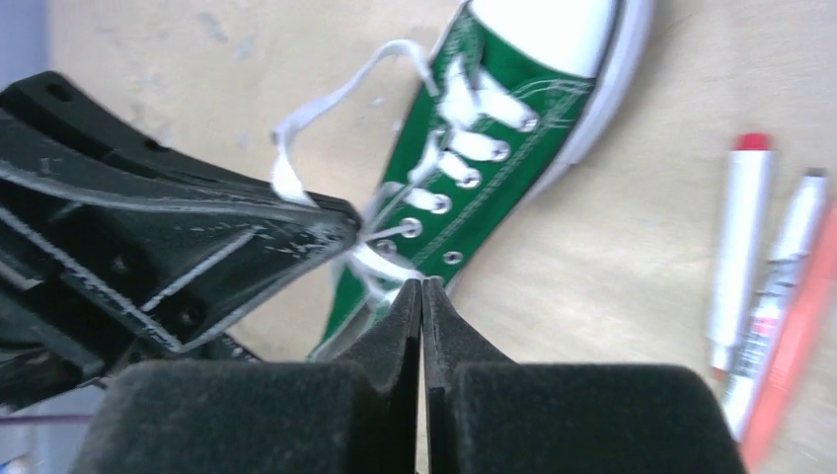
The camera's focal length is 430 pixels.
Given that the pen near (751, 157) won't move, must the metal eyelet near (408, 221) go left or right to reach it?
Right
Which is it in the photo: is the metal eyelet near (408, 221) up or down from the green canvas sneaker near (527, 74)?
Down
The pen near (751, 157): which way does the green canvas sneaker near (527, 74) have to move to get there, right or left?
Right
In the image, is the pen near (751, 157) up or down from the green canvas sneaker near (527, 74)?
Down
